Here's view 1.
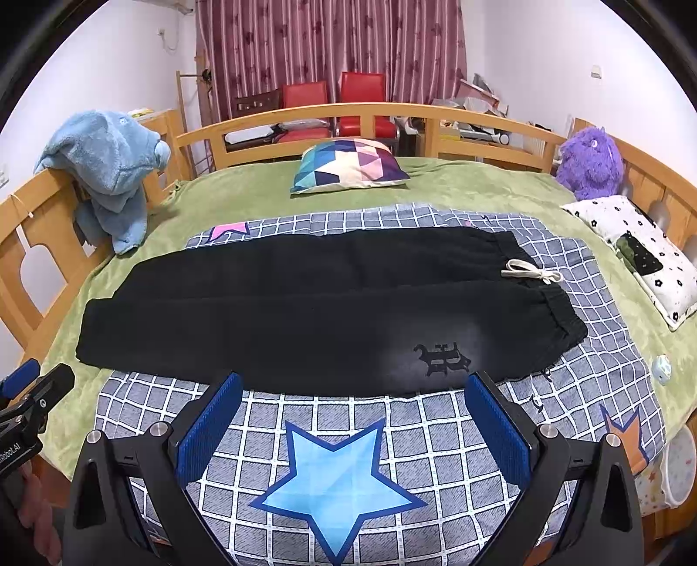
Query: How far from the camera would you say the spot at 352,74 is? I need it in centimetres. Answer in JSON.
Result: {"result_cm": 159.8}
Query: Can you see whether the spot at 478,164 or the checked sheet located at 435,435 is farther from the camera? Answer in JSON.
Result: {"result": "spot at 478,164"}
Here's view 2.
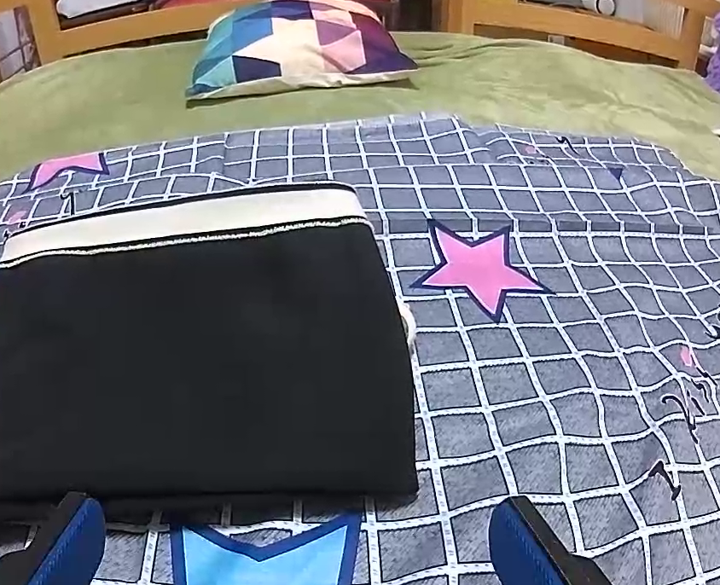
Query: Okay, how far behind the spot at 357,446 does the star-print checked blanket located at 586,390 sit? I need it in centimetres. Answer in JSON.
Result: {"result_cm": 6.3}
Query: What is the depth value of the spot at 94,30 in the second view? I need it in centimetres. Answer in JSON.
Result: {"result_cm": 96.3}
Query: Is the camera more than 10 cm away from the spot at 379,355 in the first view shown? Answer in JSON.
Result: {"result": true}
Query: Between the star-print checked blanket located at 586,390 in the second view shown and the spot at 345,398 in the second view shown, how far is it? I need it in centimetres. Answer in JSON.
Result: {"result_cm": 18.0}
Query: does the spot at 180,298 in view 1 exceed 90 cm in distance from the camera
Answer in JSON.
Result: {"result": false}
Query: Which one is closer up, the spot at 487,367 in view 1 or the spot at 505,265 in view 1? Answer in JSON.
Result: {"result": "spot at 487,367 in view 1"}
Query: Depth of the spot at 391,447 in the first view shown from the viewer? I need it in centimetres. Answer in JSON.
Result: {"result_cm": 25.7}
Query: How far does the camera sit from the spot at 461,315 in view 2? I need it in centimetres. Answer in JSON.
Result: {"result_cm": 41.5}
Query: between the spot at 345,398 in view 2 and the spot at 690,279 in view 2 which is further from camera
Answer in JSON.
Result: {"result": "spot at 690,279 in view 2"}
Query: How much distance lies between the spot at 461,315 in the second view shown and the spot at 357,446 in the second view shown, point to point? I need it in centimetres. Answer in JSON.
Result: {"result_cm": 16.5}
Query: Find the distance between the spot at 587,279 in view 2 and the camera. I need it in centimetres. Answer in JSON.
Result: {"result_cm": 45.8}
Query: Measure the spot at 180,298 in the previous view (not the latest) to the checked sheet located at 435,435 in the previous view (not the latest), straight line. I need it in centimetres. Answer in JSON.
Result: {"result_cm": 47.8}
